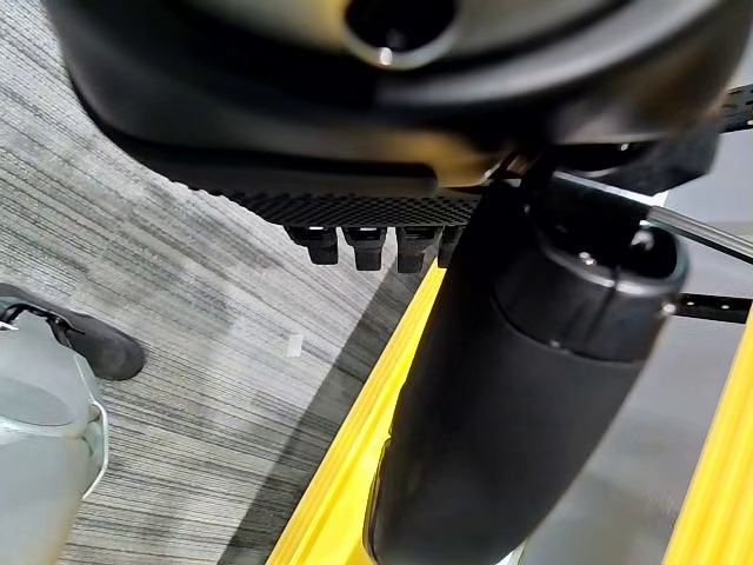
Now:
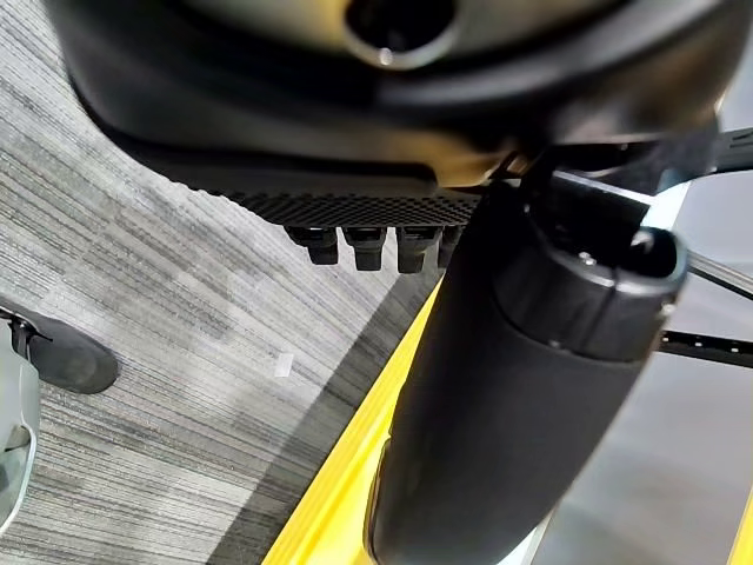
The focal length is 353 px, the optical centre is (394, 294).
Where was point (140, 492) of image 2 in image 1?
[175, 466]
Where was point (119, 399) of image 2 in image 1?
[148, 384]
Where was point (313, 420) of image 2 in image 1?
[325, 395]
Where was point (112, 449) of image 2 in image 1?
[146, 429]
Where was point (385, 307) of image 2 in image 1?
[386, 286]
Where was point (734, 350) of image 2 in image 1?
[725, 307]
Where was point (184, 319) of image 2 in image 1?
[200, 307]
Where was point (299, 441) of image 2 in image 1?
[314, 415]
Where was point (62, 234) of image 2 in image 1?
[82, 235]
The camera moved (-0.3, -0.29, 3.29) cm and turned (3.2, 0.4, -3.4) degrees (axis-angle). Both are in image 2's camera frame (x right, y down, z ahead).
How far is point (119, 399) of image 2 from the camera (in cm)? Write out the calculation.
Match in image 1: (148, 384)
Lens distortion: small
Without the rotation = (148, 384) rotated by (-3.2, -0.4, 3.4) degrees = (135, 391)
Shift in x = 135 − 119 = 16 px
Pixels from centre = 135 − 394 = -259 px
Depth = (focal length × move right − pixels from centre × move ahead) / shift = (353 × (-0.3) − (-259) × 3.29) / 16 = (-105.9 − (-852.11)) / 16 = 746.21 / 16 = 46.6 cm
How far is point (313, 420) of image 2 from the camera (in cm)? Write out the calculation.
Match in image 1: (325, 395)
Lens distortion: small
Without the rotation = (325, 395) rotated by (-3.2, -0.4, 3.4) degrees = (315, 412)
Shift in y = 412 − 420 = -8 px, too small to triangulate
Depth ≈ 63.0 cm
